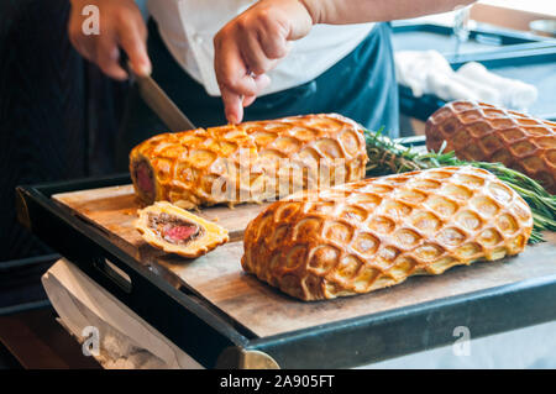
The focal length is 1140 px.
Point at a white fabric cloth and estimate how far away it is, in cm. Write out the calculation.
Pixel: (460, 80)
Endpoints: (395, 66), (535, 99)
Size in the image = √((535 - 395)² + (99 - 66)²) = 144 px
Actual size ≈ 20.8 cm
Distance = focal length × actual size / size in the image = 1140 × 20.8 / 144 = 164.7 cm
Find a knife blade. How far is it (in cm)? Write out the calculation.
Pixel: (161, 103)
Endpoints: (127, 64), (185, 129)
Size in the image = √((185 - 127)² + (129 - 64)²) = 87 px
Actual size ≈ 9.2 cm
Distance = focal length × actual size / size in the image = 1140 × 9.2 / 87 = 120.6 cm
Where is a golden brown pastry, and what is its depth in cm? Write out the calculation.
Pixel: (384, 231)
Endpoints: (244, 256), (528, 206)
Size in the image = √((528 - 244)² + (256 - 206)²) = 288 px
Actual size ≈ 24.5 cm
Distance = focal length × actual size / size in the image = 1140 × 24.5 / 288 = 97.0 cm
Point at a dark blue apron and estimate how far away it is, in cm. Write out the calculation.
Pixel: (321, 94)
Endpoints: (126, 106), (395, 84)
Size in the image = √((395 - 126)² + (106 - 84)²) = 270 px
Actual size ≈ 33.5 cm
Distance = focal length × actual size / size in the image = 1140 × 33.5 / 270 = 141.4 cm
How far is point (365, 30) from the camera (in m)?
1.415
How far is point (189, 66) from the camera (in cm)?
134.4
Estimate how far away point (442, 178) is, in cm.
102.1
